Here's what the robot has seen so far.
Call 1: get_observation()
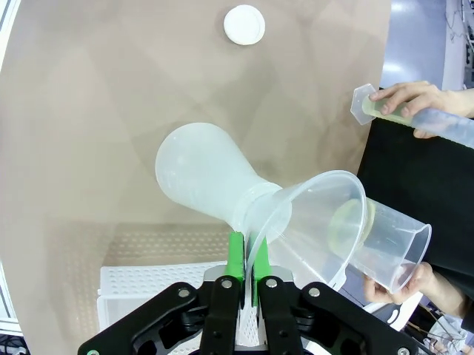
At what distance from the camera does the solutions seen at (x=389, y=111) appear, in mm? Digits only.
322
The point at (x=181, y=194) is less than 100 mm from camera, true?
no
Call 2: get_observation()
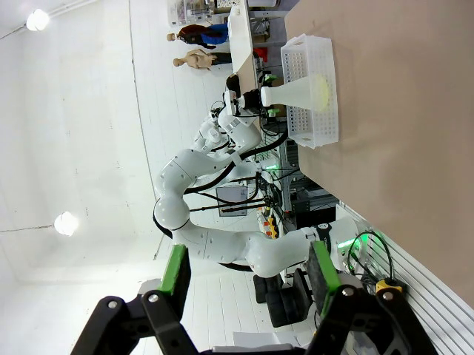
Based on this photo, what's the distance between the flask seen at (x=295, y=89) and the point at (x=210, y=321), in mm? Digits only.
2758
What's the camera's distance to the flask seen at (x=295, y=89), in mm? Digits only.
660
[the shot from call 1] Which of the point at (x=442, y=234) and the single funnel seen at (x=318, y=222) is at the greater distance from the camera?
point at (x=442, y=234)
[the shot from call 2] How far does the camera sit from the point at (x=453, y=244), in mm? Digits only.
298
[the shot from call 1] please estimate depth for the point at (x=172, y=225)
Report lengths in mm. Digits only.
342
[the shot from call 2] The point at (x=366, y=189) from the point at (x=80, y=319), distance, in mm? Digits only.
3710
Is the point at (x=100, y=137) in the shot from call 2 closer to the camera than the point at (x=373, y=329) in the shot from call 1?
no
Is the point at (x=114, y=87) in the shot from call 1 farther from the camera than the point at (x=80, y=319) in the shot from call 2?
no
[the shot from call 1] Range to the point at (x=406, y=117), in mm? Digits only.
312
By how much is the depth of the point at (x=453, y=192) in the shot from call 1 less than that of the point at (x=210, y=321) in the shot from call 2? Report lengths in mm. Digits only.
2343
